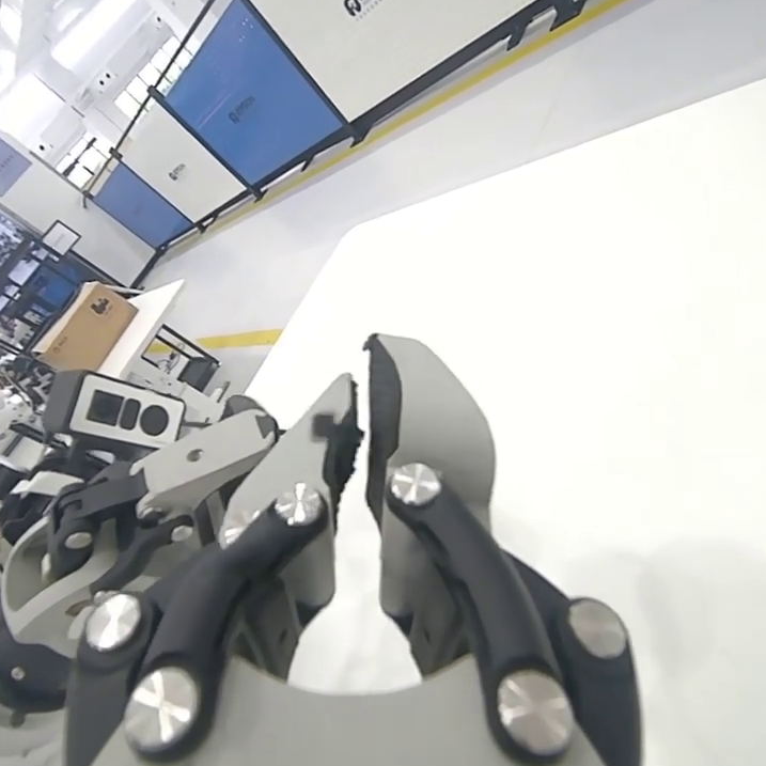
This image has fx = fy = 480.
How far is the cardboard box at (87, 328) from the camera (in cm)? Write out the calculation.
Real size ≈ 30.7 cm
Edge pixels: (57, 369), (115, 292)
Size in the image = √((115 − 57)² + (369 − 292)²) = 96 px
Distance from the camera = focal length × real size ÷ size in the image = 480 × 30.7 ÷ 96 = 153.5 cm
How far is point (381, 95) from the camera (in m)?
2.795
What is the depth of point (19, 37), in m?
4.306
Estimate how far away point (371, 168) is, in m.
2.730
